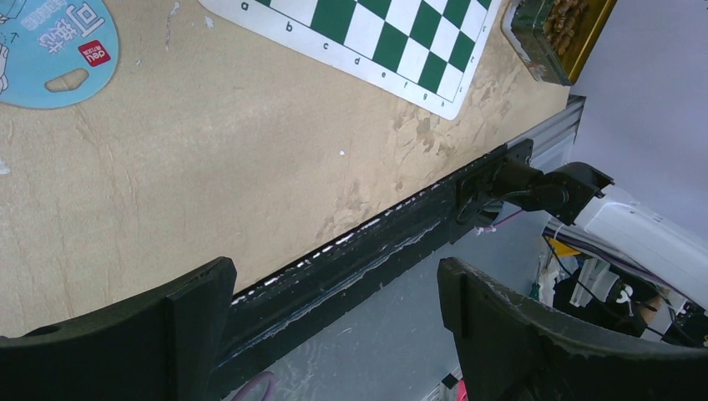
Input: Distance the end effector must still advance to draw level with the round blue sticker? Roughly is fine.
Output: approximately 120 mm
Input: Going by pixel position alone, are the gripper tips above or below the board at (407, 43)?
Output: below
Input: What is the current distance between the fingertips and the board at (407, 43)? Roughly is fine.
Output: approximately 289 mm
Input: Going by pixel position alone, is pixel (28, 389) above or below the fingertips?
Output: below
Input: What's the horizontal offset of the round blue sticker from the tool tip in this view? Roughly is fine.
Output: 158 mm to the left
